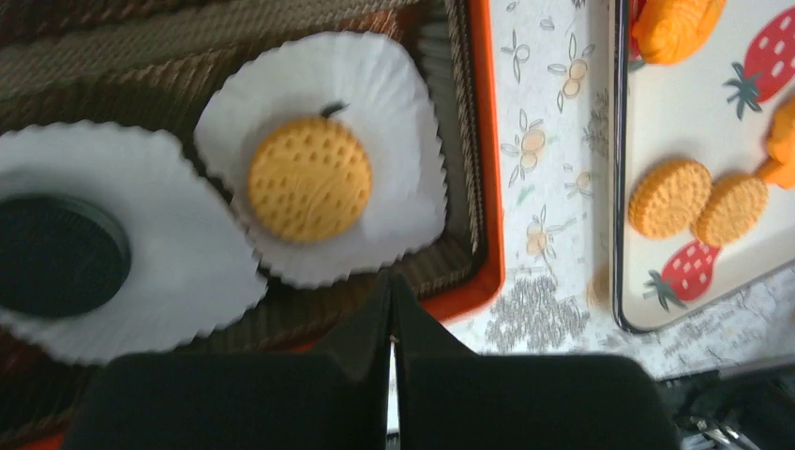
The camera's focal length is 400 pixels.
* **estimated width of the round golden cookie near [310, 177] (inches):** 1.9
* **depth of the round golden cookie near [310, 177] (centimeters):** 15.4
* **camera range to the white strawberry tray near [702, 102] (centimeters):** 21.2
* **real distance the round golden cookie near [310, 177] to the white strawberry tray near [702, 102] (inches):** 8.2
